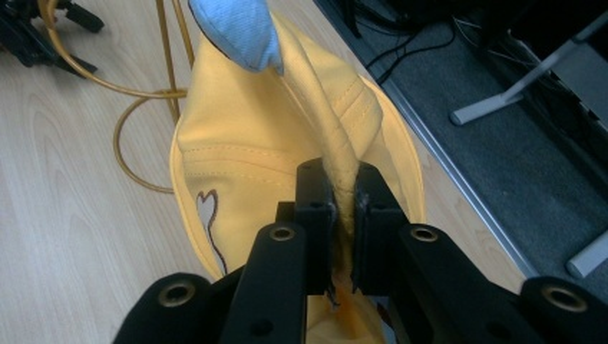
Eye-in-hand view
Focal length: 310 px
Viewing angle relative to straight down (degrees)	29
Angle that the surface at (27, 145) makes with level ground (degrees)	0
